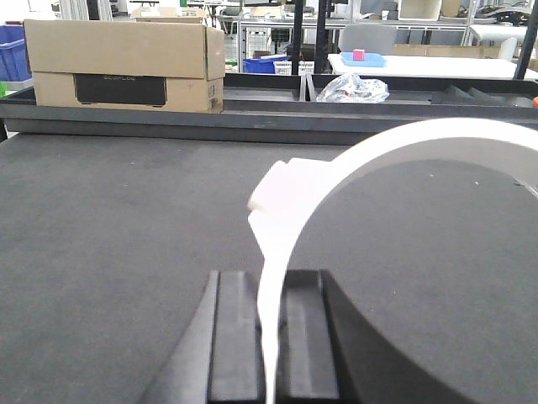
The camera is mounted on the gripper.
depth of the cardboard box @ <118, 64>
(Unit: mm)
1074
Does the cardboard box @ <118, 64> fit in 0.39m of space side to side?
Yes
